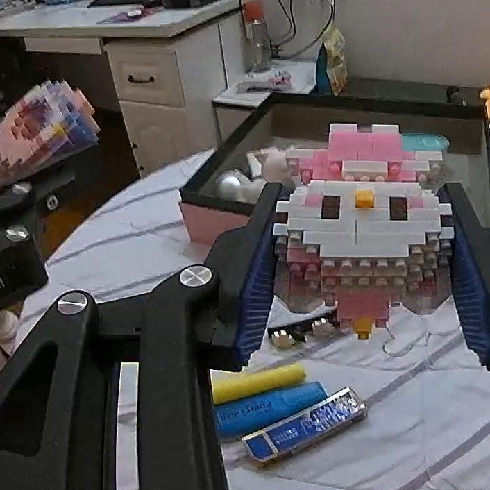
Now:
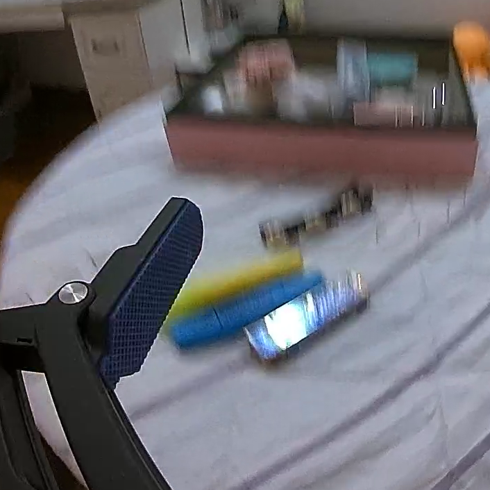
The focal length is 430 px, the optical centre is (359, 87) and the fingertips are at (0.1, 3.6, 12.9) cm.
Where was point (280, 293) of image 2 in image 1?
[278, 405]
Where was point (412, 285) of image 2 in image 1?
[410, 401]
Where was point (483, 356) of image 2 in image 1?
[468, 478]
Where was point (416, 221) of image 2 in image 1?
[426, 330]
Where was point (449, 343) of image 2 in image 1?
[438, 464]
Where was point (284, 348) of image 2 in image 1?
[279, 453]
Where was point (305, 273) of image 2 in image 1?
[305, 387]
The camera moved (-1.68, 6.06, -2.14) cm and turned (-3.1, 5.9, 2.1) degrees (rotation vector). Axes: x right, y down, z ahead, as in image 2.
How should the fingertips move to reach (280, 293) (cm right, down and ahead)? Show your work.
Same point in image 1: (278, 405)
Lens distortion: too large to triangulate
Depth by eye ≈ 23.6 cm
Right of the camera ≈ -4.8 cm
Down from the camera ≈ 12.5 cm
From the fingertips = (right, down, depth) − fingertips = (-4.8, 12.5, 23.6) − (0.1, 3.6, 12.9) = (-4.9, 8.9, 10.7) cm
Is that point where the fingertips would close? no
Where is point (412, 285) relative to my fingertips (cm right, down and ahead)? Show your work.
Same point in image 1: (410, 401)
Lens distortion: too large to triangulate
Depth by eye ≈ 25.6 cm
Right of the camera ≈ 3.4 cm
Down from the camera ≈ 12.8 cm
From the fingertips = (right, down, depth) − fingertips = (3.4, 12.8, 25.6) − (0.1, 3.6, 12.9) = (3.3, 9.2, 12.7) cm
Is that point where the fingertips would close? no
